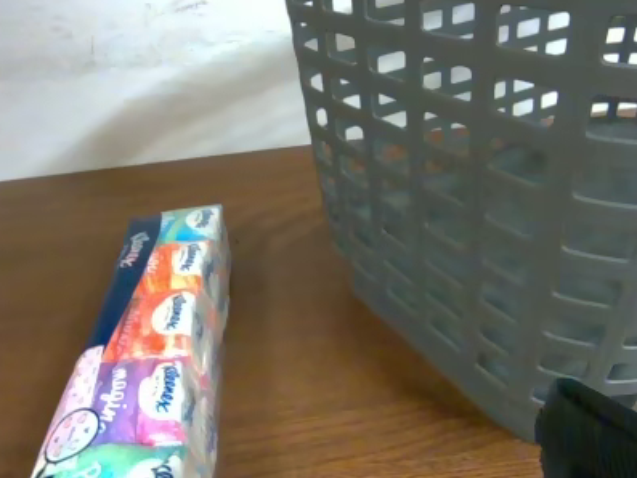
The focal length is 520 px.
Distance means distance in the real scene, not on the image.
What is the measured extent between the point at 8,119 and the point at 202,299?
0.41m

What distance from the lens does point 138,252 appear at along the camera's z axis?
0.34 meters

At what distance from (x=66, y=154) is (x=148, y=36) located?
17.2cm

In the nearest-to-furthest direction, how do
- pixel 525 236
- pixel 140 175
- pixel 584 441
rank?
pixel 584 441
pixel 525 236
pixel 140 175

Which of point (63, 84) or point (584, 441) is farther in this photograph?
point (63, 84)

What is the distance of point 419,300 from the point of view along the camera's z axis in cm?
29.9

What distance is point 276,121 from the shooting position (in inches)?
23.73

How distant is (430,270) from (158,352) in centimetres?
14.7

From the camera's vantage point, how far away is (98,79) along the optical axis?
21.56 inches

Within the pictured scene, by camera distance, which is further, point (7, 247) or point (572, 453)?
point (7, 247)

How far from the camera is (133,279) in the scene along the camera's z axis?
1.041ft

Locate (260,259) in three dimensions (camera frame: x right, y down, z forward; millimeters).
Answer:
(-49, 17, 433)

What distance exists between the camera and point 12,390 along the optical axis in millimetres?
321

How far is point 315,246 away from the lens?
0.44m

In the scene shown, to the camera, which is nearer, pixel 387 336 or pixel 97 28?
pixel 387 336

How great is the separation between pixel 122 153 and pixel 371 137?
1.405ft

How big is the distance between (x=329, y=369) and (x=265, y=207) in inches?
8.44

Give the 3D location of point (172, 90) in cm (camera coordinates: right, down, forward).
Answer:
(-16.3, -16.5, 56.6)

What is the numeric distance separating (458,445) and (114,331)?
195mm

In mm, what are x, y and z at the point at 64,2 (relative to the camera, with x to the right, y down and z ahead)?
(-257, -240, 503)

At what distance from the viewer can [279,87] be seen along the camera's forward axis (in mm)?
583

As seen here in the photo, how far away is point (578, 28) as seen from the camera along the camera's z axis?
146 millimetres

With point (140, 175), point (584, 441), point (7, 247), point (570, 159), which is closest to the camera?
point (584, 441)
